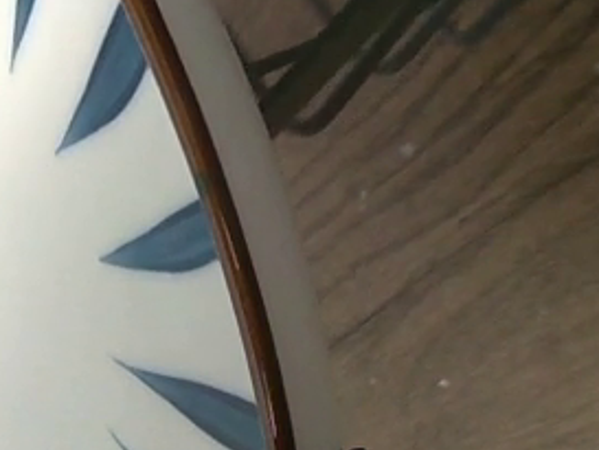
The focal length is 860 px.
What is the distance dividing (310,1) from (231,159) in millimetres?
204

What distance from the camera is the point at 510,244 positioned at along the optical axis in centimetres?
23.8

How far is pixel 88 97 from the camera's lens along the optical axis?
12.3cm

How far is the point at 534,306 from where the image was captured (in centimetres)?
23.7

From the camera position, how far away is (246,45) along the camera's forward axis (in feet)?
0.98

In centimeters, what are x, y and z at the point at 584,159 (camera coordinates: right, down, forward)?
(7.2, -1.7, 21.5)

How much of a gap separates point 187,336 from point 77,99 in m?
0.04

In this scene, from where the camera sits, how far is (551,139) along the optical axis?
0.22 m

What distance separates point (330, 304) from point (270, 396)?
0.715ft

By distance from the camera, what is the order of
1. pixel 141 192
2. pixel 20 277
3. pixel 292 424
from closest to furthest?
pixel 292 424 → pixel 141 192 → pixel 20 277

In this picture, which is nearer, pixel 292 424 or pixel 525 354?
pixel 292 424

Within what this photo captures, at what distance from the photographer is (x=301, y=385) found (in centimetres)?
8.2

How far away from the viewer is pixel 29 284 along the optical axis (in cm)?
15.4

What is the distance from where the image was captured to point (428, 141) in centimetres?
25.0

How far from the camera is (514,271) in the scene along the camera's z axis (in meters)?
0.24

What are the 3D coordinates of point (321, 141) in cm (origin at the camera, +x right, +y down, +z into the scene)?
(0.7, -2.7, 28.3)

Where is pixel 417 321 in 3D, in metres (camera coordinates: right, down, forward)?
(0.037, 0.030, 0.270)

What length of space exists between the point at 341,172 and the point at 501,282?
0.07 meters

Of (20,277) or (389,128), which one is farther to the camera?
(389,128)

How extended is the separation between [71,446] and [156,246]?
56 mm

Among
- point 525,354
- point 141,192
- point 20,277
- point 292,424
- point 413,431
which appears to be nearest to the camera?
point 292,424

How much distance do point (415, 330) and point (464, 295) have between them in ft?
0.08

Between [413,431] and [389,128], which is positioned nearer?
[389,128]
